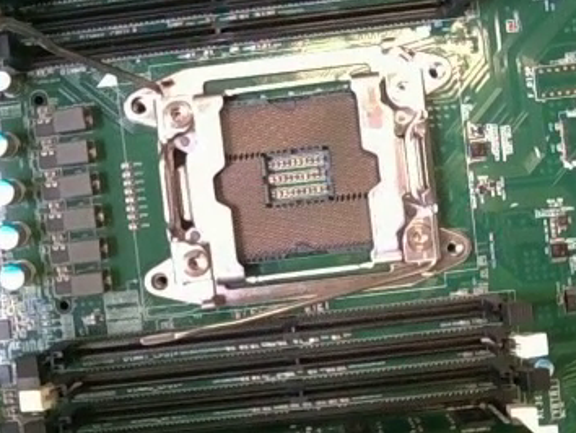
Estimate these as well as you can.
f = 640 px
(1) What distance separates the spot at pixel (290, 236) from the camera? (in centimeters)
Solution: 20.3 cm
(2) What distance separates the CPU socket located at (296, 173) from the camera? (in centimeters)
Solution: 20.4 cm
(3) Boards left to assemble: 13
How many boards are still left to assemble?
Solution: 13 boards
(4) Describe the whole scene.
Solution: A circuit board is seen from above, with a metal-framed processor socket near the middle. Long dark memory slots run along the top and bottom, and a column of grey block-shaped components sits to the left. Smaller electronic parts are scattered on the right.
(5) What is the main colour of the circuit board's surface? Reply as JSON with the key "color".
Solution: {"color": "green"}
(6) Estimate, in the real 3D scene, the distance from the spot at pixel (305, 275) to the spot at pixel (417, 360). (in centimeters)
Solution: 4.5 cm
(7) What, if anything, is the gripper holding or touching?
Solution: No gripper is visible in the photo, so nothing can be seen being held or touched.
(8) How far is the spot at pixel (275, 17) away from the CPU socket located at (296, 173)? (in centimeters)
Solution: 4.9 cm
